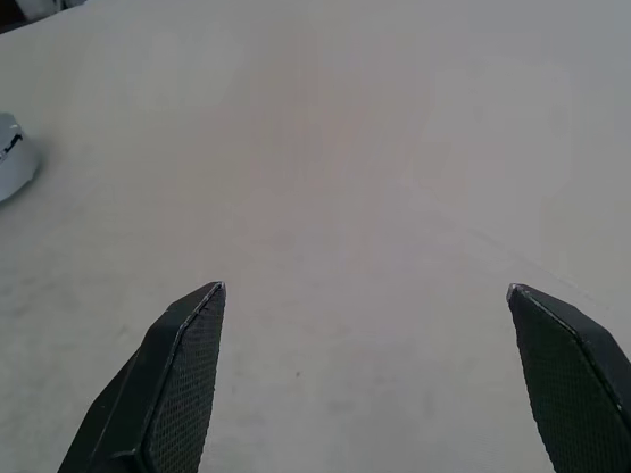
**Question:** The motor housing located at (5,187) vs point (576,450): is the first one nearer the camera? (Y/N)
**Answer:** N.

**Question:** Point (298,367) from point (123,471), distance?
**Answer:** 15.4 centimetres.

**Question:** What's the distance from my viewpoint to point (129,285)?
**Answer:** 26.5 centimetres.

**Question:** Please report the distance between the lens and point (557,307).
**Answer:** 8.6 centimetres.

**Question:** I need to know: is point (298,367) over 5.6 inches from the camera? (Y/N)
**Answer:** Y.

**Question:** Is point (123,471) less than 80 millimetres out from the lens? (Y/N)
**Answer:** Y.

